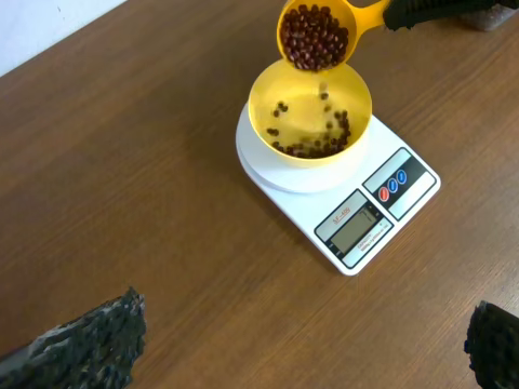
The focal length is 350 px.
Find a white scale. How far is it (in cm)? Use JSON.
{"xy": [337, 189], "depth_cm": 37.6}
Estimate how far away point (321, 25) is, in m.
0.277
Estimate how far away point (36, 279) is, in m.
0.365
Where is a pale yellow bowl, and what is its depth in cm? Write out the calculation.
Position in the image: (310, 111)
Edge pixels: (249, 110), (369, 118)
Size in pixels = √((369 - 249)² + (118 - 110)²) = 120 px
True size ≈ 11.9 cm
Distance = focal length · true size / size in pixels = 350 · 11.9 / 120 = 34.7 cm
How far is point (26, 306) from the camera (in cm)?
35.6
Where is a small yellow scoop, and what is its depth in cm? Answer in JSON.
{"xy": [316, 35], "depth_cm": 27.9}
